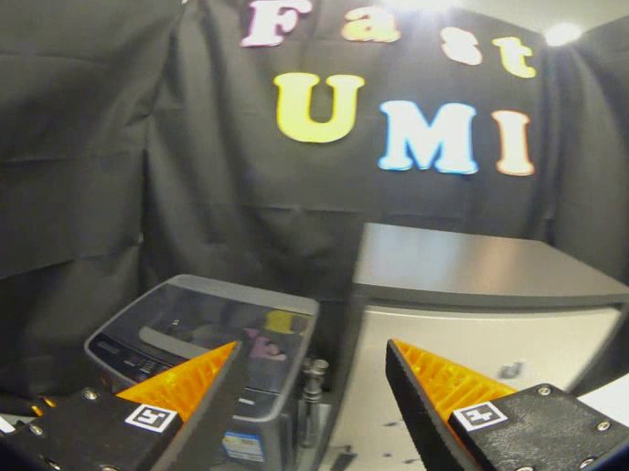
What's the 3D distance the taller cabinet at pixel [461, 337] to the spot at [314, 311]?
From the taller cabinet at pixel [461, 337] to the spot at [314, 311] it is 13.4 inches.

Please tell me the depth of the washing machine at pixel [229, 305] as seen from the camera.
From the viewpoint of this photo, the washing machine at pixel [229, 305] is 22.7 inches away.

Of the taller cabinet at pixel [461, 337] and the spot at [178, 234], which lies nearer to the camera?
The nearer to the camera, of the taller cabinet at pixel [461, 337] and the spot at [178, 234], is the taller cabinet at pixel [461, 337].

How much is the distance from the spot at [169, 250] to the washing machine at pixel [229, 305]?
A string stretched from the spot at [169, 250] to the washing machine at pixel [229, 305] would measure 22.7 inches.

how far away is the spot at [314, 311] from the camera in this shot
The spot at [314, 311] sits 23.0 inches from the camera.

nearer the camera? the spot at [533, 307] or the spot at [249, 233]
Comparing the spot at [533, 307] with the spot at [249, 233], the nearer to the camera is the spot at [533, 307].

